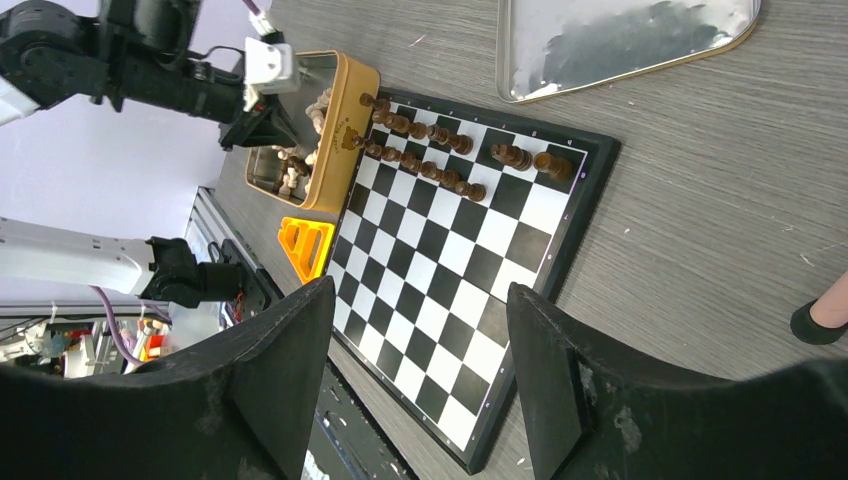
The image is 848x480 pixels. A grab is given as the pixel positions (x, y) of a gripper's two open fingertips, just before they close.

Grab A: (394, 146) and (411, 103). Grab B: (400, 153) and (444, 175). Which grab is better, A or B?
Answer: A

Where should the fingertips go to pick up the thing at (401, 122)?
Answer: [[400, 144], [412, 109]]

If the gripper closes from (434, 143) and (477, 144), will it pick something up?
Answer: Yes

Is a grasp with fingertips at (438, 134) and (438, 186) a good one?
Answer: No

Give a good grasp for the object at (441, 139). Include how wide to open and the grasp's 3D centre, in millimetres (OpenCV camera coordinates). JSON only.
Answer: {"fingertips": [[453, 115], [454, 169]], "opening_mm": 48, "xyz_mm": [24, -85, 373]}

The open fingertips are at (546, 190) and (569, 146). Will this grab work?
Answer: Yes

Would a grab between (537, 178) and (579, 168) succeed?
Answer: Yes

